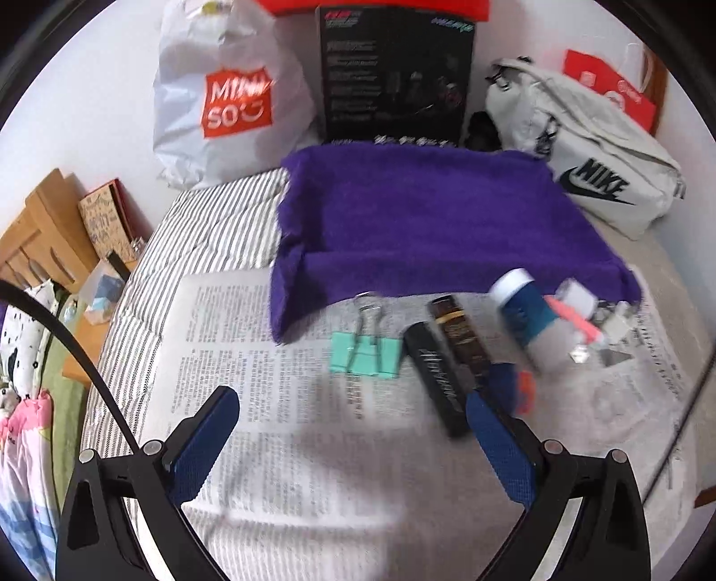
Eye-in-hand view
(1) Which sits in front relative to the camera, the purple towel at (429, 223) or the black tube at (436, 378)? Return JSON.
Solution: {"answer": "black tube"}
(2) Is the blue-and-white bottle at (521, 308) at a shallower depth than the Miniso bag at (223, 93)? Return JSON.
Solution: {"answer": true}
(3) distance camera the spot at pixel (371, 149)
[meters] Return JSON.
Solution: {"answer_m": 0.294}
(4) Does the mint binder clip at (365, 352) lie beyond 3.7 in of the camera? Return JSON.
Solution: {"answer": true}
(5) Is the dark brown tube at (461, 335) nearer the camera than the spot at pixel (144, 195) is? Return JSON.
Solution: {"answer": true}
